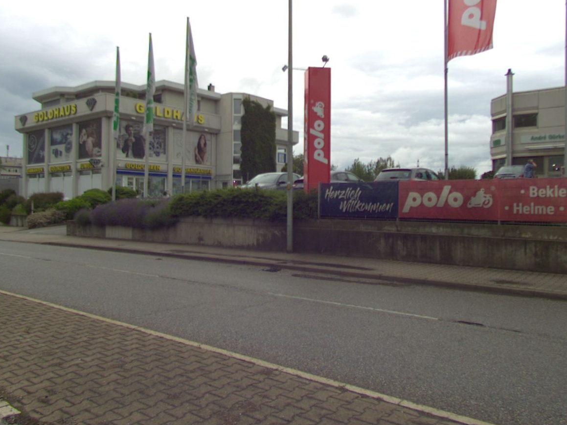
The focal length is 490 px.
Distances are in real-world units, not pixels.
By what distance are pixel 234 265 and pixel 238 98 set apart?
128 ft

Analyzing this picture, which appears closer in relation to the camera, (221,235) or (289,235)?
(289,235)

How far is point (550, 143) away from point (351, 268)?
2473 centimetres

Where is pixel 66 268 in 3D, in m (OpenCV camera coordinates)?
(-5.17, 1.30, 11.45)

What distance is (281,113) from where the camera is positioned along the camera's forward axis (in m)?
58.2

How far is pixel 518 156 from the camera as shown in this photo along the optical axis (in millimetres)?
33390

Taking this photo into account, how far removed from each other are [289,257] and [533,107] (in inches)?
1034

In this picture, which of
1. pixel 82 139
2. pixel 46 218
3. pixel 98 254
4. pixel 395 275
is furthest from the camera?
pixel 82 139

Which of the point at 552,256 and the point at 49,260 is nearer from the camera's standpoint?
the point at 552,256

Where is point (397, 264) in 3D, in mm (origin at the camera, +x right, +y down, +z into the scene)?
(2857, 1262, 12481)

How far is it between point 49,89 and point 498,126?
40.6m

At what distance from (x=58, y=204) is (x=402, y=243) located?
3123 centimetres

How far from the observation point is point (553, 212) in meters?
10.9

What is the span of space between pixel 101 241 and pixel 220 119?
3168 cm

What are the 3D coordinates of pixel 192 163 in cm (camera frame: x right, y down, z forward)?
(-908, -484, 4831)

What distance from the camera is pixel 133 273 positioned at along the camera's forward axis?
1075 centimetres

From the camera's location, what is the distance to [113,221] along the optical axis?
20.4m

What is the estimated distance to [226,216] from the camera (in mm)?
16707

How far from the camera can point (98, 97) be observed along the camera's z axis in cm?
4019

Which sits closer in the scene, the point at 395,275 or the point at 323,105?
the point at 395,275

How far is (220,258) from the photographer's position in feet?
45.4

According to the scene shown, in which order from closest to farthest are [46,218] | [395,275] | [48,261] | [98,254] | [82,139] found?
[395,275] < [48,261] < [98,254] < [46,218] < [82,139]

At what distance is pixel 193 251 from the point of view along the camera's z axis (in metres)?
15.8
